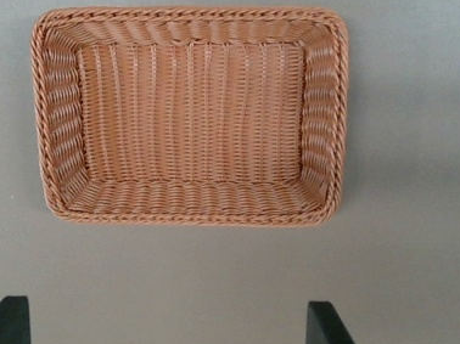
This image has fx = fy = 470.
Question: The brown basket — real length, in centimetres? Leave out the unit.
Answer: 34.4

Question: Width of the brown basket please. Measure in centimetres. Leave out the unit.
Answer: 24.4

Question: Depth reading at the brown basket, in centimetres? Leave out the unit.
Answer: 58.6

